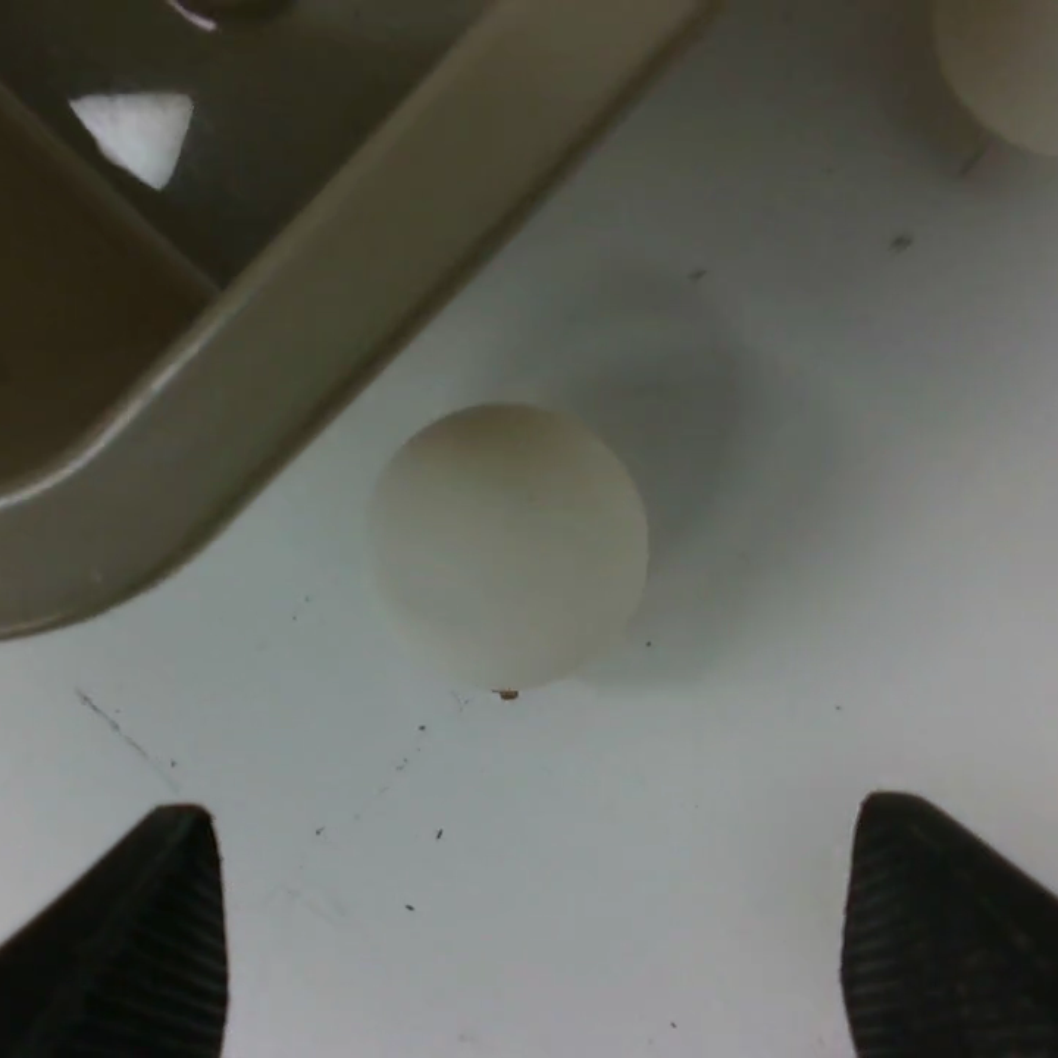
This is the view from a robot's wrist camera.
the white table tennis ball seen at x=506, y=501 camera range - 17 cm
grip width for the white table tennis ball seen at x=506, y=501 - 4 cm
